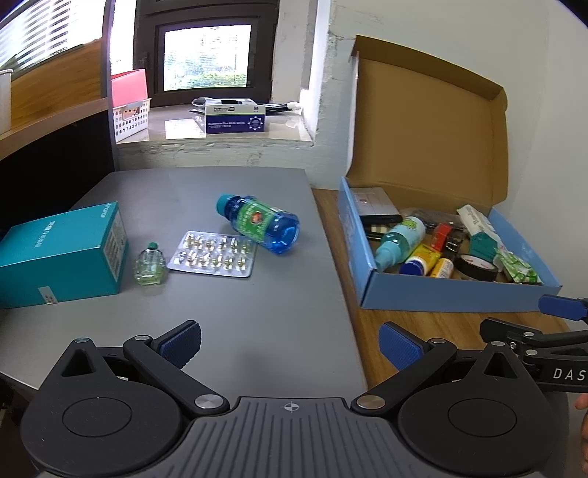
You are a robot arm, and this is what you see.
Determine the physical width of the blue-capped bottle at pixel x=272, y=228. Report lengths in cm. 3.7cm.
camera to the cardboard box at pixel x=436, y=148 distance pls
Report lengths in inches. 16.6in.
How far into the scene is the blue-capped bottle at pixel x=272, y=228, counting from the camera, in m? 0.262m.
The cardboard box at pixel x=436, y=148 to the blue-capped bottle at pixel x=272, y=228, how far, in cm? 35.9cm.
